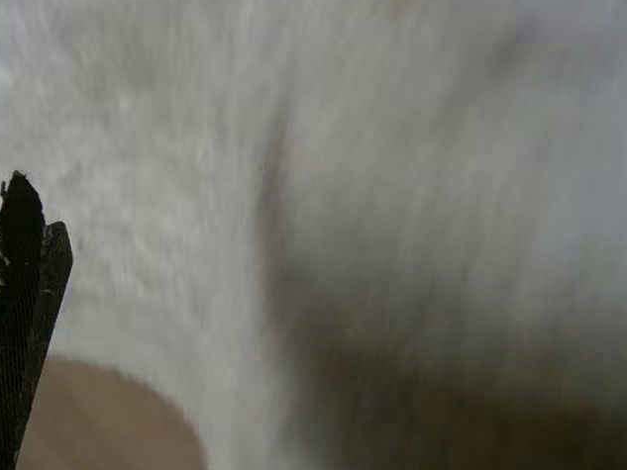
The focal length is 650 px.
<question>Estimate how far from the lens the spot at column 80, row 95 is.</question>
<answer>Approximately 28cm.</answer>
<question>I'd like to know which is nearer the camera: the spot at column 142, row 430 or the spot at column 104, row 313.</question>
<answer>Closer: the spot at column 104, row 313</answer>
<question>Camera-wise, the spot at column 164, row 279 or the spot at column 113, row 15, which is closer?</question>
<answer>That's the spot at column 113, row 15.</answer>
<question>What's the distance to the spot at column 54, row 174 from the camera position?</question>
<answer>About 32cm from the camera.</answer>
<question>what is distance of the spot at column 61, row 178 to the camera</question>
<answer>I'd say 32cm.</answer>
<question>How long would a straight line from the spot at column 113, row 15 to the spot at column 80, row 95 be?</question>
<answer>Somewhere around 5cm.</answer>
